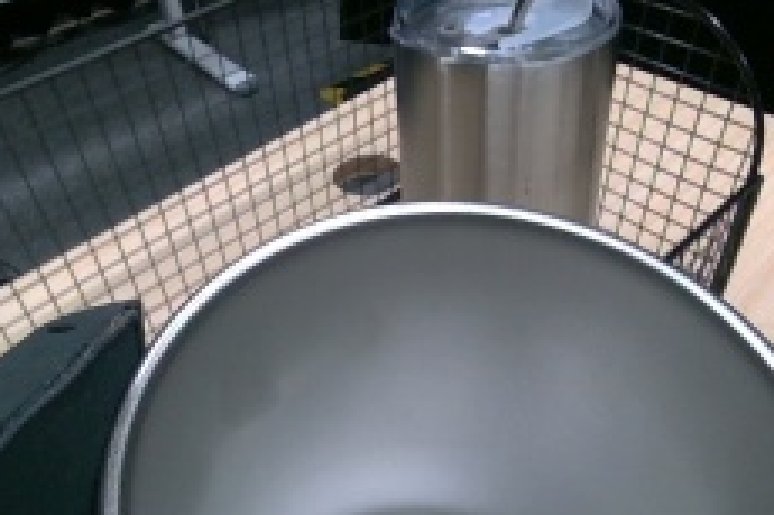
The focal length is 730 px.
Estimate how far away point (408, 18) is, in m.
0.277
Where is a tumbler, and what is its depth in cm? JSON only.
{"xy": [506, 95], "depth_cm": 25.7}
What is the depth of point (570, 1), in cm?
28.0
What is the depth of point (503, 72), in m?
0.252
